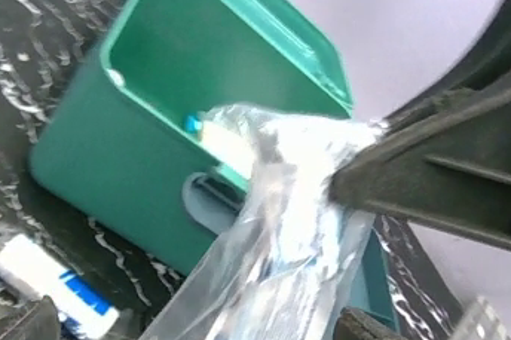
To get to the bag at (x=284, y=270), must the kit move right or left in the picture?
Right.
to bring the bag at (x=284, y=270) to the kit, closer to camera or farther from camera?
Farther.
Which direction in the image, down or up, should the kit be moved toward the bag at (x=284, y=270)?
Down.
